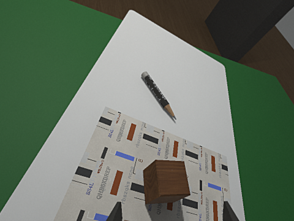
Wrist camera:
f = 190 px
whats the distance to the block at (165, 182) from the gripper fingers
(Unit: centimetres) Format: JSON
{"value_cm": 4.6}
